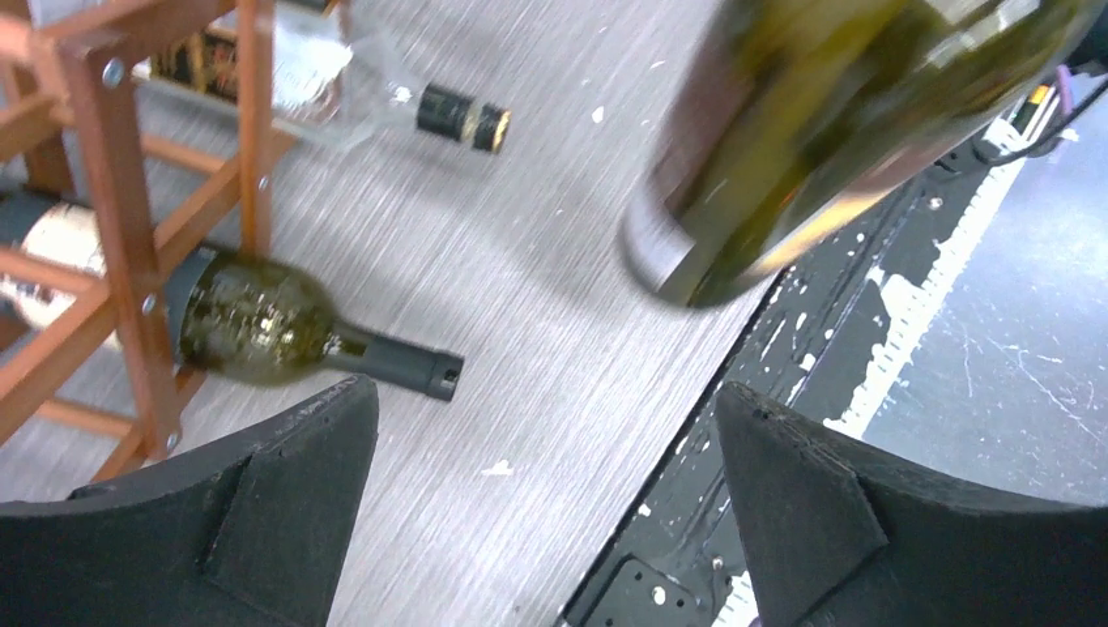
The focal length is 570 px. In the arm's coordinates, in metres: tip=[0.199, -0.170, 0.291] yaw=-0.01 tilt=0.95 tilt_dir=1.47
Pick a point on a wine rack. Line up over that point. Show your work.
Wine rack: pixel (67, 59)
Where the gripper would land: (503, 369)
Error right in the picture ≈ -0.145 m
Error up in the picture ≈ 0.100 m
Picture right, in the arm's axes = (cos(yaw), sin(yaw)) = (cos(-0.01), sin(-0.01)) = (1.000, -0.010)
Picture up, in the arm's axes = (-sin(yaw), cos(yaw)) = (0.010, 1.000)
Move = error right × picture right + error up × picture up = -0.145 × (1.000, -0.010) + 0.100 × (0.010, 1.000) = (-0.144, 0.101) m
Goal = tip + move = (0.199, -0.170) + (-0.144, 0.101) = (0.055, -0.069) m
Distance to move = √((-0.144)² + 0.101²) = 0.176 m
Lined up before moving (within 0.02 m)? 0.176 ≥ 0.02, so no
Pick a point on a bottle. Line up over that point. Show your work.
Bottle: pixel (836, 90)
Where the gripper would land: (503, 369)
Error right in the picture ≈ 0.075 m
Error up in the picture ≈ 0.076 m
Picture right, in the arm's axes = (cos(yaw), sin(yaw)) = (cos(-0.01), sin(-0.01)) = (1.000, -0.010)
Picture up, in the arm's axes = (-sin(yaw), cos(yaw)) = (0.010, 1.000)
Move = error right × picture right + error up × picture up = 0.075 × (1.000, -0.010) + 0.076 × (0.010, 1.000) = (0.076, 0.075) m
Goal = tip + move = (0.199, -0.170) + (0.076, 0.075) = (0.275, -0.095) m
Distance to move = √(0.076² + 0.075²) = 0.107 m
Lined up before moving (within 0.02 m)? 0.107 ≥ 0.02, so no
